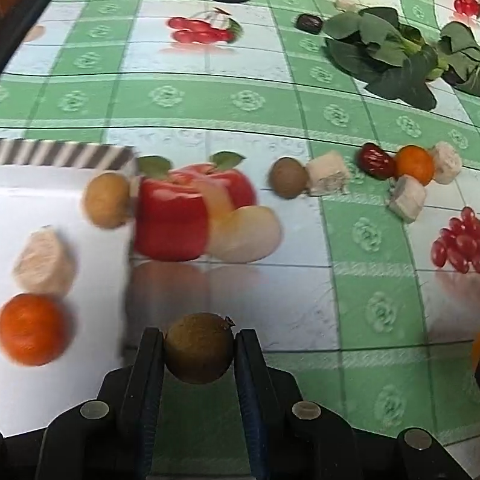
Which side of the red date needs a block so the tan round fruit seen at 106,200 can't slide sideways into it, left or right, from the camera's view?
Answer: left
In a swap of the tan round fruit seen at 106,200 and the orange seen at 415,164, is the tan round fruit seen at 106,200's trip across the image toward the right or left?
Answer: right
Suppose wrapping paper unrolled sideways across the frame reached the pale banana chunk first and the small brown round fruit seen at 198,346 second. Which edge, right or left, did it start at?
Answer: left
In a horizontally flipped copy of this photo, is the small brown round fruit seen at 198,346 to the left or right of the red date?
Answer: right
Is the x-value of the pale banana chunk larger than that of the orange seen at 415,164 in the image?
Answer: no
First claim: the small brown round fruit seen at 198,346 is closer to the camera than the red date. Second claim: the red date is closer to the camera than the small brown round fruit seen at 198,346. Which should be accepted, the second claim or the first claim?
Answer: the first claim
